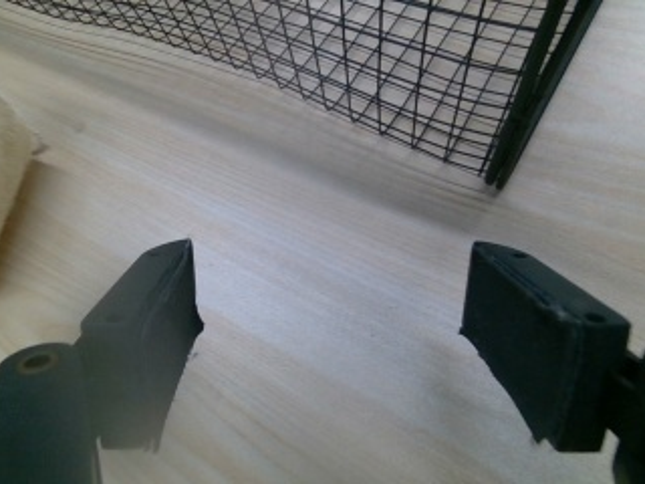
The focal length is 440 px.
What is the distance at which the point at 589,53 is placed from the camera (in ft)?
0.59

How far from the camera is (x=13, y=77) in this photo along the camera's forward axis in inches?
8.82

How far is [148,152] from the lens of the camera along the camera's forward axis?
0.19 meters

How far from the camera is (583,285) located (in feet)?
0.46

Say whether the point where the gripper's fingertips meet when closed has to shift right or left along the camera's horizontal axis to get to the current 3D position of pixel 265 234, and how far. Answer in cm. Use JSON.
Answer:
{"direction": "left", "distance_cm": 2.2}

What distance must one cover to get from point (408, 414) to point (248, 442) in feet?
0.15

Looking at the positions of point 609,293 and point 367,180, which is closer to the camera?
point 609,293

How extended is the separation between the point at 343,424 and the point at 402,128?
0.365ft

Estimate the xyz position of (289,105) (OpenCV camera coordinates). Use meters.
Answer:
(-0.015, -0.059, 0.188)

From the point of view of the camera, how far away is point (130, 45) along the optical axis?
0.734ft

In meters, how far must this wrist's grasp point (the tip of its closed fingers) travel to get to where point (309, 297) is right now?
0.04

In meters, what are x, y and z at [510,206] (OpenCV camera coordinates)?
(0.064, -0.012, 0.154)

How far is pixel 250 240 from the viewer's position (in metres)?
0.16

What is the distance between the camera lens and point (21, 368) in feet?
0.20

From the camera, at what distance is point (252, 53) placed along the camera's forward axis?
0.677 feet

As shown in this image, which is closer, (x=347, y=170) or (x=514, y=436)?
(x=514, y=436)

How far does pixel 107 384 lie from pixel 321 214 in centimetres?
10.6

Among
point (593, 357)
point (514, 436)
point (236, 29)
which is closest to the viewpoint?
point (593, 357)

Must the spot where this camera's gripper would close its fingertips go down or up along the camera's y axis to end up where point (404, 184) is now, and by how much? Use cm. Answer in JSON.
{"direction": "up", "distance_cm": 3.0}

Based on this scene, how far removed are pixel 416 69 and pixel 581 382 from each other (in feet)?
0.49

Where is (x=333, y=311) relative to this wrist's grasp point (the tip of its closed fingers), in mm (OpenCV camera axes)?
(3, 14, 31)

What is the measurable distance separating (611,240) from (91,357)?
5.94 inches

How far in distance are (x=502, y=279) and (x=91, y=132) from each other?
18.9cm

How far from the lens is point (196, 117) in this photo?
192 millimetres

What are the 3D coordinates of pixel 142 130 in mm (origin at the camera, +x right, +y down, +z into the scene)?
(-82, -51, 193)

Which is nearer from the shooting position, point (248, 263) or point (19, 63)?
point (248, 263)

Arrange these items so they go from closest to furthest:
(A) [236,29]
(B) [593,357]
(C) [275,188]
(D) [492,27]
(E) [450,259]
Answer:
(B) [593,357] < (E) [450,259] < (C) [275,188] < (D) [492,27] < (A) [236,29]
